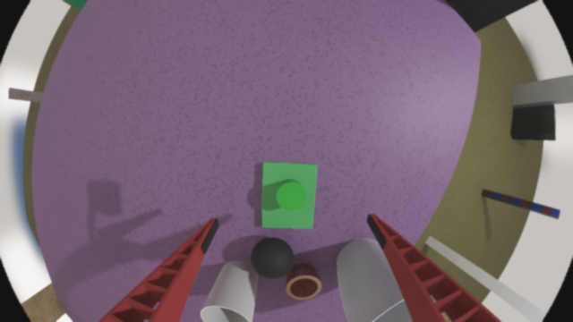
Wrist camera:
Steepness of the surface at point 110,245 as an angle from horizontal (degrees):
0°
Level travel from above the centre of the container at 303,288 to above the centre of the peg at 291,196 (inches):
4 inches
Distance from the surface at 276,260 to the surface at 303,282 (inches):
3 inches
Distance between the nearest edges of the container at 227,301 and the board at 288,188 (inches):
2 inches
